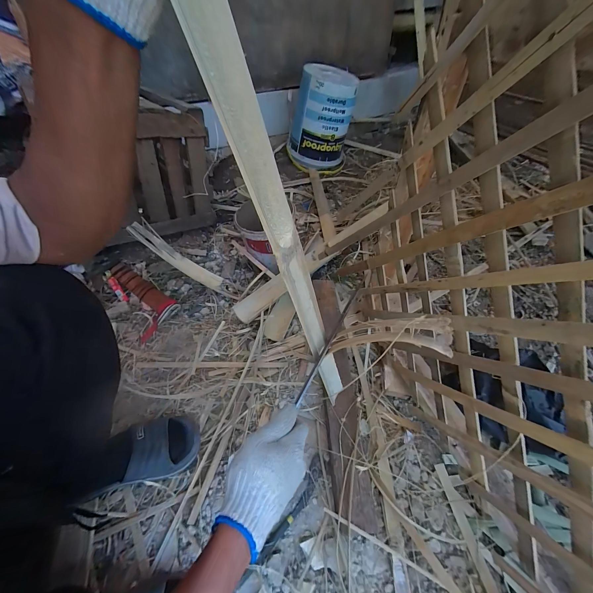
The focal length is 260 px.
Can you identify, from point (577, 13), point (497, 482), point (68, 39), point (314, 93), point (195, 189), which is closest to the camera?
point (68, 39)

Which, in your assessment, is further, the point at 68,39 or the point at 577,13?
the point at 577,13

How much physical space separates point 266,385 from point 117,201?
17.65 inches

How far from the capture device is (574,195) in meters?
0.206

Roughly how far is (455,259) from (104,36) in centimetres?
38.4

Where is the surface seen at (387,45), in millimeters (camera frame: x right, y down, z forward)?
(529, -1465, 1505)

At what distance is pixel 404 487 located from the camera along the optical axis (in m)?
0.463

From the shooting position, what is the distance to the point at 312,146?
4.031 feet

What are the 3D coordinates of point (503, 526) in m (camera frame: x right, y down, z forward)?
(0.294, 0.328, 0.367)

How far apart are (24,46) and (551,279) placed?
5.135 ft

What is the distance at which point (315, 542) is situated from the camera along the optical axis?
0.422 meters

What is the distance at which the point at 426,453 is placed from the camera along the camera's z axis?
1.660 ft

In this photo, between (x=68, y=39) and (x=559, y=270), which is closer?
(x=68, y=39)

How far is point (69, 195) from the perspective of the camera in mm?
228

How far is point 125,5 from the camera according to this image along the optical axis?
145 millimetres

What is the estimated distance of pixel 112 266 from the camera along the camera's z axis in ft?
2.777

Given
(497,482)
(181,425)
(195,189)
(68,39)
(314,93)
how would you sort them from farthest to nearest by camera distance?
(314,93) → (195,189) → (181,425) → (497,482) → (68,39)

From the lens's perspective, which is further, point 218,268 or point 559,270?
point 218,268

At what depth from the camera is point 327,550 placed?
16.19 inches

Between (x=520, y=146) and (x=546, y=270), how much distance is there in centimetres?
11.6

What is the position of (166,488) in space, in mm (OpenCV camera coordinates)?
(-235, 346, 467)

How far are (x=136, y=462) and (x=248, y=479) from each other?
32.0cm

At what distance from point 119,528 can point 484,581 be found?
582mm
